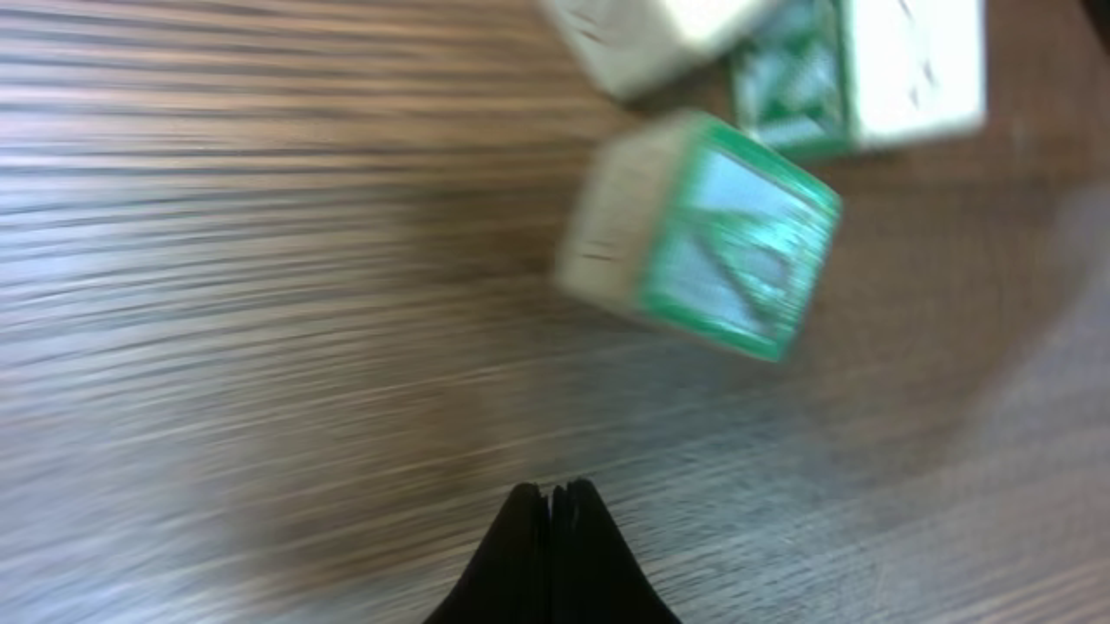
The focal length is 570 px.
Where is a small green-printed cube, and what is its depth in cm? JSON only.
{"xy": [703, 226], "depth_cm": 8.1}
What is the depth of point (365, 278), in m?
0.095
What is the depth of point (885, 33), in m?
0.088
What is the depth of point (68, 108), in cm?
7.8
